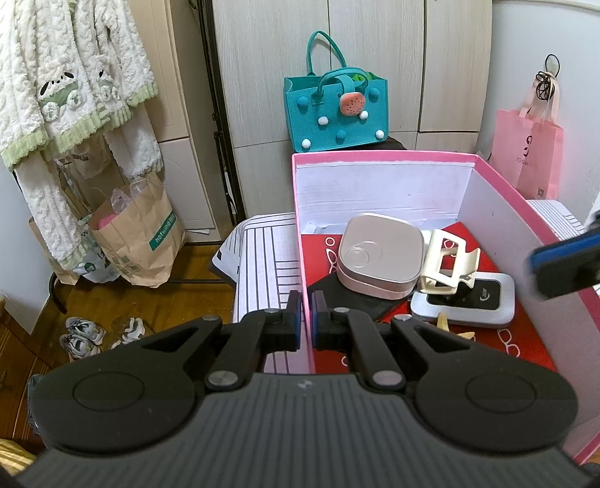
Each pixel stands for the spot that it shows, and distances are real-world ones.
Q: distance between pixel (138, 216) and pixel (496, 230)? Use a full sentence.
Pixel (138, 216) and pixel (496, 230) are 94.8 cm apart.

Say the depth of pixel (297, 30). Use a full sentence.
Looking through the camera, pixel (297, 30) is about 71.3 cm away.

Please report the distance between the lens and pixel (112, 297). Use a full sentence.
Measured from the camera, pixel (112, 297) is 107.0 cm away.

How far is pixel (112, 297) away from pixel (390, 146)? Use a full sentence.
The distance from pixel (112, 297) to pixel (390, 146) is 133.1 cm.

Please report the distance between the lens and pixel (257, 14). Use a full sentence.
The camera is separated from pixel (257, 14) by 66.0 cm.

Which of pixel (496, 230) or pixel (390, 146) is the shorter distance from the camera? Use a full sentence.
In the comparison between pixel (496, 230) and pixel (390, 146), the closer to the camera is pixel (496, 230).

